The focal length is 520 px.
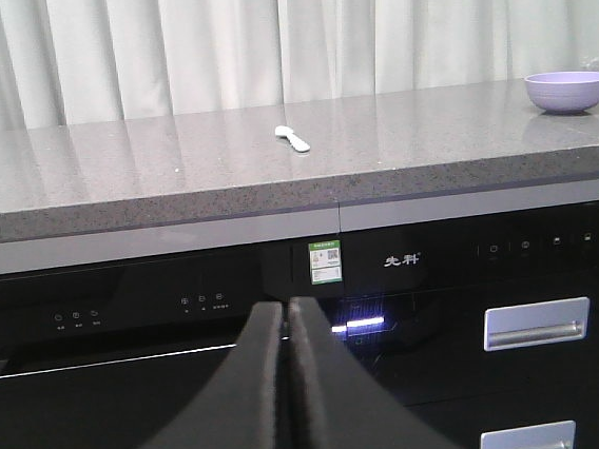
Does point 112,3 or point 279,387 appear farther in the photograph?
point 112,3

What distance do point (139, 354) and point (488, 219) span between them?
0.534 metres

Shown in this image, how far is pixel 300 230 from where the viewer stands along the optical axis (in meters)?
0.727

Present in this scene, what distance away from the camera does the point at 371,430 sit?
0.229 feet

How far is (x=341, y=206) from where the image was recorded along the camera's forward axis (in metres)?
0.722

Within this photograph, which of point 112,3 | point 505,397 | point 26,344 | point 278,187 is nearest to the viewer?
point 278,187

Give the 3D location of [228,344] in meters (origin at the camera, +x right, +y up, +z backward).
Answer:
(-0.103, -0.172, -0.755)

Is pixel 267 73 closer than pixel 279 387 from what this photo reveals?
No

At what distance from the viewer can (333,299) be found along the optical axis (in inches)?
30.61

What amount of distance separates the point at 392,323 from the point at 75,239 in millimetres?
471

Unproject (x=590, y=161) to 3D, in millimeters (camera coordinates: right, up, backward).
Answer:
(390, 85, -720)

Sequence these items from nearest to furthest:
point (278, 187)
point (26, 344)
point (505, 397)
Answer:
point (278, 187)
point (26, 344)
point (505, 397)

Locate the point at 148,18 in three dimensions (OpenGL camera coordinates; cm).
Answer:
(-34.9, 47.5, -117.9)

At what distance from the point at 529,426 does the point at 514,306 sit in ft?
0.788

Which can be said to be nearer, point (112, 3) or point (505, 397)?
point (505, 397)

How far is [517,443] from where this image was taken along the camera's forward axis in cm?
92.1

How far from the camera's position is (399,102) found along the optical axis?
1151 mm

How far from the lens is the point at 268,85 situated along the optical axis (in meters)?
1.265

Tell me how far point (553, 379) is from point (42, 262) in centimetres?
80.1

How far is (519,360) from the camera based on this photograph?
0.856 metres

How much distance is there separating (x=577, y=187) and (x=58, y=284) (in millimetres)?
731

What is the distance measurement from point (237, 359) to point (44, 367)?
75.4 centimetres

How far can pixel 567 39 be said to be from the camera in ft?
4.272
